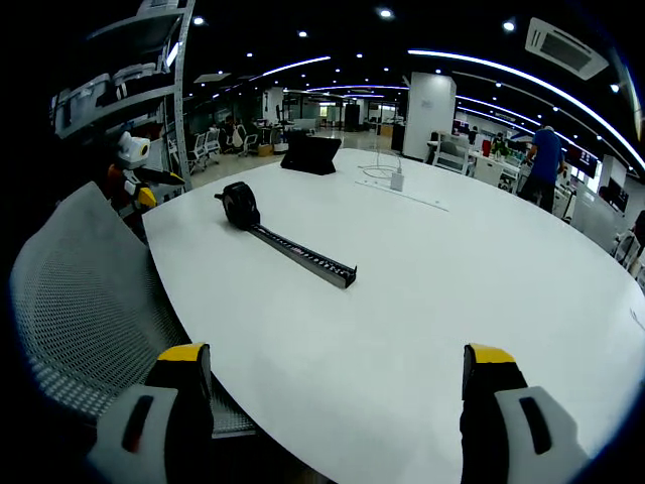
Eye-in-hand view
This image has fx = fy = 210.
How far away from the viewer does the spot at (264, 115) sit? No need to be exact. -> 5.2 m
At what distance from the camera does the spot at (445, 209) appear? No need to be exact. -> 0.5 m
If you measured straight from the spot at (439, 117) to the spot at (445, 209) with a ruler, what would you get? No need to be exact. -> 5.4 m
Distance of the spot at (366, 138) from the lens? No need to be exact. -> 5.2 m
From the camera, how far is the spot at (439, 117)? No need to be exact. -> 4.2 m
